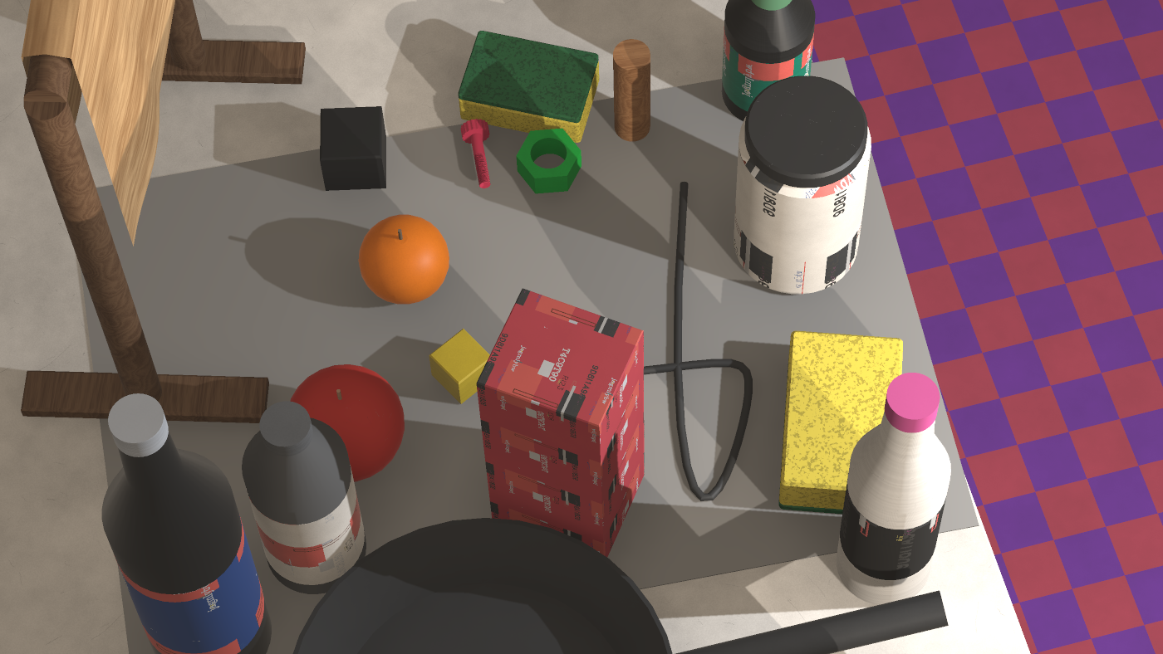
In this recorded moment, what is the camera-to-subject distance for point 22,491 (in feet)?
6.029

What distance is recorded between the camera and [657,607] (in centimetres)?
179.0

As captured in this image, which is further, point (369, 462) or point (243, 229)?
point (243, 229)

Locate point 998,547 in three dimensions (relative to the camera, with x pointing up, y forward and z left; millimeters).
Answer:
(-198, 2544, -375)

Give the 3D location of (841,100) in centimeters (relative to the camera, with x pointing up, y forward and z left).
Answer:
(14.3, 179.1, -16.4)

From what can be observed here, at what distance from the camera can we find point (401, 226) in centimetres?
186.3

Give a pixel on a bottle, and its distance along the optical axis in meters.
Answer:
(303, 499), 1.685 meters

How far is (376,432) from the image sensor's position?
1.786 metres

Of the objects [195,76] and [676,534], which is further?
[195,76]

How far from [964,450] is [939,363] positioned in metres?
0.092

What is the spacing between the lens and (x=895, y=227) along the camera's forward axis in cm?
270.7

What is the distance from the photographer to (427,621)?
5.848 ft

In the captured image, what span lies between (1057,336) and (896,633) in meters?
0.987

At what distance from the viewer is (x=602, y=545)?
177.6 cm

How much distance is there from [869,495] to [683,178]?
356 mm

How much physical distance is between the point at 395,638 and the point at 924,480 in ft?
1.174

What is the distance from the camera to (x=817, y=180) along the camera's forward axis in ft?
5.801
